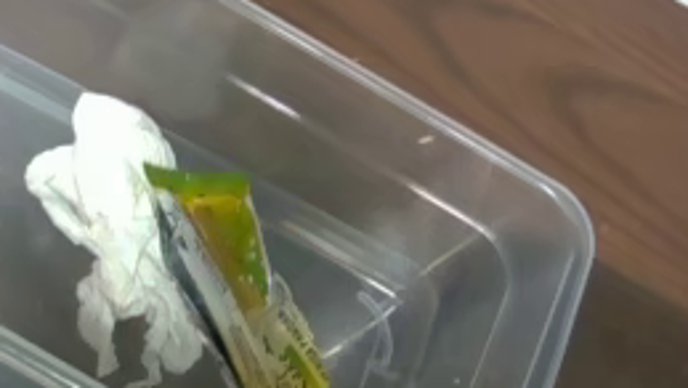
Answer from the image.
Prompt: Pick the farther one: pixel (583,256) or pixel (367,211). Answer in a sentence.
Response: In terms of distance to the camera, between pixel (583,256) and pixel (367,211) the larger belongs to pixel (367,211).

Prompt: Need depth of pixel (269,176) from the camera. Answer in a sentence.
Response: Pixel (269,176) is at a depth of 351 millimeters.

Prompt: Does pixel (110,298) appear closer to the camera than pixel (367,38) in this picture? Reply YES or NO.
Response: YES

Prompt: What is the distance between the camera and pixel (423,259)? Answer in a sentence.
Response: Measured from the camera, pixel (423,259) is 342 millimeters away.

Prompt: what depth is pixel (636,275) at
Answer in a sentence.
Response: In this image, the depth of pixel (636,275) is roughly 427 millimeters.

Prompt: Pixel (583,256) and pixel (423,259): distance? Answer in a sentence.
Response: The distance separating pixel (583,256) and pixel (423,259) is roughly 77 millimeters.

